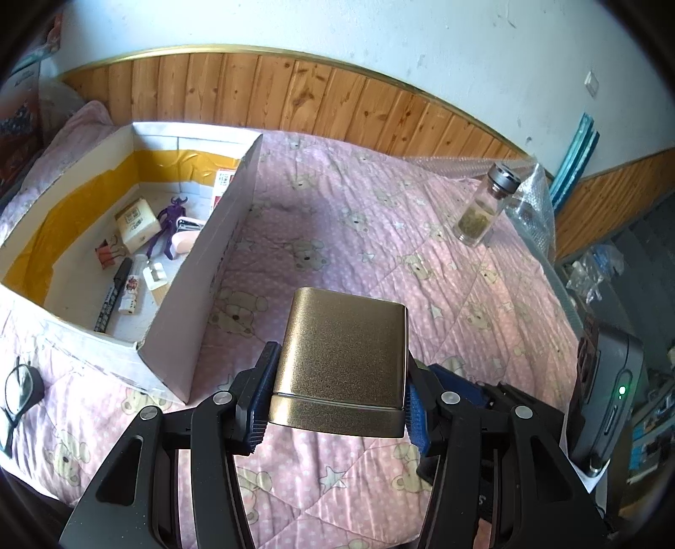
Report the point-to-point distance between the gold metal tin @ <346, 330> and the metal cap @ <340, 359>. (Unit: inches) Digits only.
0.4
Report the point-to-point distance between the open white cardboard box @ <203, 270> and the pink bear-print quilt @ <380, 237>. (Unit: inches) Digits only.
11.8
Report the point-to-point distance between pixel <373, 474> and pixel <327, 461>. (Unit: inches) Digits only.
1.8
Report the point-to-point distance between pixel <363, 202> and pixel <198, 298>. (Unit: inches) Digits only.
14.5
